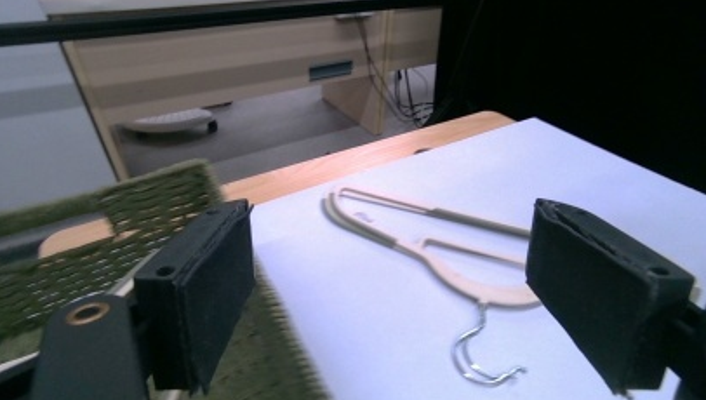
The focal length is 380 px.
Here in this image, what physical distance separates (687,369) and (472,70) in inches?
62.17

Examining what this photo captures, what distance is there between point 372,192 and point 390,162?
8.7 cm

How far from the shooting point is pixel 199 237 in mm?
78

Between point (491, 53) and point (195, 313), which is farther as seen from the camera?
point (491, 53)

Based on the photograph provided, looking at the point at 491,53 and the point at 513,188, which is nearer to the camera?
the point at 513,188

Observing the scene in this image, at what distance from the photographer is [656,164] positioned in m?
0.957

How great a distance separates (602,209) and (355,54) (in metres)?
1.360

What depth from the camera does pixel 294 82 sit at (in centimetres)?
156.8

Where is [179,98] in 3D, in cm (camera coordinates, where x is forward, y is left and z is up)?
(136.3, 62.8, 36.9)

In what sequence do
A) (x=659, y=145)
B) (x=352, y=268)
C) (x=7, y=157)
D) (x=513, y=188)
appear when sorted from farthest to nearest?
(x=7, y=157) > (x=659, y=145) > (x=513, y=188) > (x=352, y=268)

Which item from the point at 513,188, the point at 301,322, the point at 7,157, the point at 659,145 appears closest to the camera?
the point at 301,322

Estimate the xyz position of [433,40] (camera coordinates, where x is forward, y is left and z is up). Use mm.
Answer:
(1824, -391, 770)

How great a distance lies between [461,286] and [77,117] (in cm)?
131.7

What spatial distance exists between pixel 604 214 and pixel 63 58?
4.578 feet

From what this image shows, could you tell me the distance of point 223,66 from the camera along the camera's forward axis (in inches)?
54.51

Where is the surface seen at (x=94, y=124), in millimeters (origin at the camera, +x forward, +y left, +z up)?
(1247, 862, 252)

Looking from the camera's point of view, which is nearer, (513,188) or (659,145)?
(513,188)

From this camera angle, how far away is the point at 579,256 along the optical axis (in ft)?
0.262

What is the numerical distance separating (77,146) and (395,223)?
123.7 cm

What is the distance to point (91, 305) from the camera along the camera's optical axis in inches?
2.48

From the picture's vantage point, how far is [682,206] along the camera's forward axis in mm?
509

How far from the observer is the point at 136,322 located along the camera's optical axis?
0.209ft

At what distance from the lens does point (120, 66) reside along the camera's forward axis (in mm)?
1211
